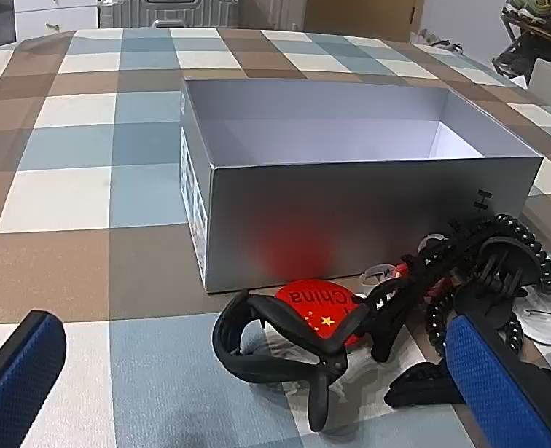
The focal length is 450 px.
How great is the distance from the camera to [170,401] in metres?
0.153

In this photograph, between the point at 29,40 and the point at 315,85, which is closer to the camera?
the point at 315,85

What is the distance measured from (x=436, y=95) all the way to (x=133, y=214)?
0.208 m

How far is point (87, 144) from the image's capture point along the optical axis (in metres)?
0.289

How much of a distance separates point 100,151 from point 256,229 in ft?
0.521

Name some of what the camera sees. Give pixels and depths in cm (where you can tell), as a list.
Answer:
- red badge [316,304]: 19.0 cm
- looped black clip [277,339]
- open grey box [357,179]: 17.8 cm
- checked bedspread [78,159]: 27.3 cm

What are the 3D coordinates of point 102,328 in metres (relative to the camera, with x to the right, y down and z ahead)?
(-0.071, 0.045, 0.174)

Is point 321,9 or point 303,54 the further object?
point 321,9

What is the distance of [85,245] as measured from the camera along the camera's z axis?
211 mm

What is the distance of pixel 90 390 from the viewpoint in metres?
0.150

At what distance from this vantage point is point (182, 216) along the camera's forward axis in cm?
24.1

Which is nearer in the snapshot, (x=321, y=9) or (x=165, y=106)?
(x=165, y=106)

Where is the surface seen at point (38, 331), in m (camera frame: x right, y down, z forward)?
(-0.056, 0.026, 0.094)

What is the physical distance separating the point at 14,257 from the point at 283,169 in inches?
5.50

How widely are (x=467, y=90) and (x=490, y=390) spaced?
50.9 centimetres

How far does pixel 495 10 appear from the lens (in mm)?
1793

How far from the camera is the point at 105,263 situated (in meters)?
0.204

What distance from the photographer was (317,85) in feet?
0.828
